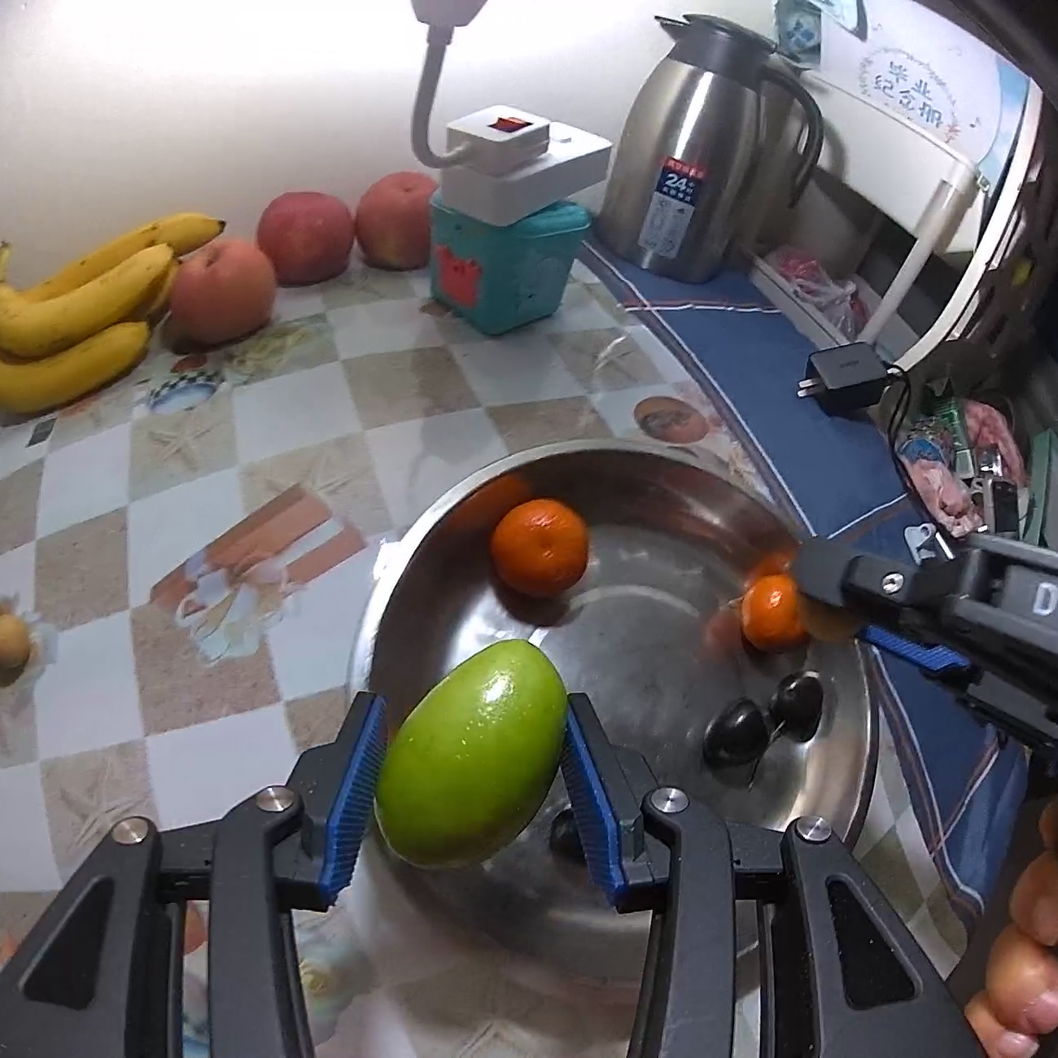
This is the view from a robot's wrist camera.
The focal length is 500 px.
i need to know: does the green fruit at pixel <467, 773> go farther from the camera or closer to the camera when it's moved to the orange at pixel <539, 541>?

Farther.

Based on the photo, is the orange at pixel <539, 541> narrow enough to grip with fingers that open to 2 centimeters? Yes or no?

No.

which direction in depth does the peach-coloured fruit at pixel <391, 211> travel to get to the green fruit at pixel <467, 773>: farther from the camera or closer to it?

Closer.

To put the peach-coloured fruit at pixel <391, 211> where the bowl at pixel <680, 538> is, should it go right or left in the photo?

Right.

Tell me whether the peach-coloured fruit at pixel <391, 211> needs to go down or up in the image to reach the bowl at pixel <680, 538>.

Down.

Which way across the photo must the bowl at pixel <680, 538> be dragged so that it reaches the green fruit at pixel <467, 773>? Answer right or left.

Left.

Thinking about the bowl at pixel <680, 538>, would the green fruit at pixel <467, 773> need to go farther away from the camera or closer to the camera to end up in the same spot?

Farther.

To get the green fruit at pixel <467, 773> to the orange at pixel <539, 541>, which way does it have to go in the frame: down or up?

Up.

